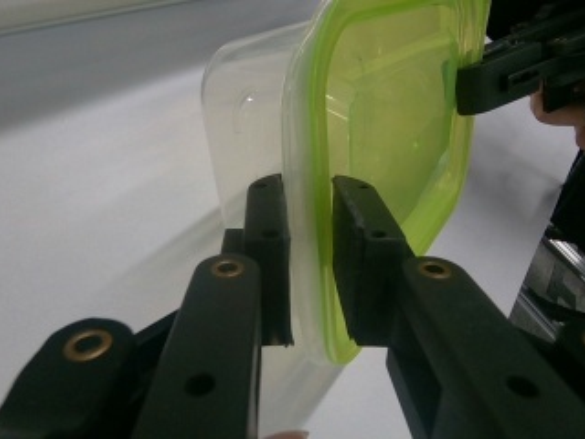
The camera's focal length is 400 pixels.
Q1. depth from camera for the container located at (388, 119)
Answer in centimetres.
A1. Approx. 18.5 centimetres.

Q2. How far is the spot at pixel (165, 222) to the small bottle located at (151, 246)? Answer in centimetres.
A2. Can't see any small bottle.

